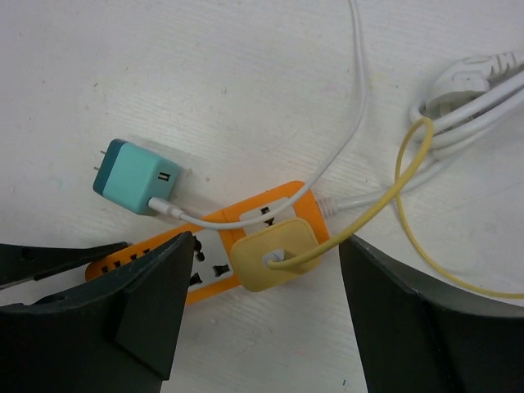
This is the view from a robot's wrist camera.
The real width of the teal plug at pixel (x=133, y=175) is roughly 5cm.
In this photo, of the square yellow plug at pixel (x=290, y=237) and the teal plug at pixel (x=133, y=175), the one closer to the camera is the square yellow plug.
